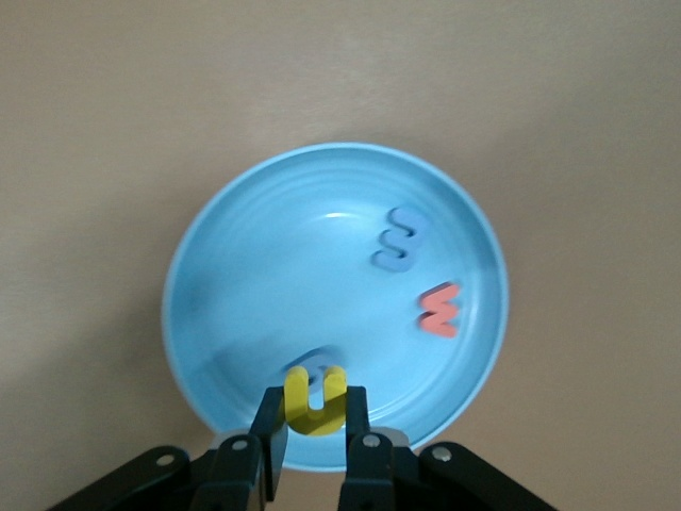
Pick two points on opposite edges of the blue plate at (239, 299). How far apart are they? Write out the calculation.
Physical span ≈ 19.4 cm
Edge pixels: (166, 279), (508, 305)
Apparent span = √((508 − 166)² + (305 − 279)²) = 343 px
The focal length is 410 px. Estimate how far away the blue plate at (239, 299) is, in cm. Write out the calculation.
Depth = focal length × physical span / apparent span = 410 × 19.4 / 343 = 23.2 cm
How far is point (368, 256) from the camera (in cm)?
25.0
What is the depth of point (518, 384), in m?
0.289
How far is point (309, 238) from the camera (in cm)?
24.1
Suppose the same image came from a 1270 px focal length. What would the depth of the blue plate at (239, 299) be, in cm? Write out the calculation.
Depth = focal length × physical span / apparent span = 1270 × 19.4 / 343 = 71.8 cm
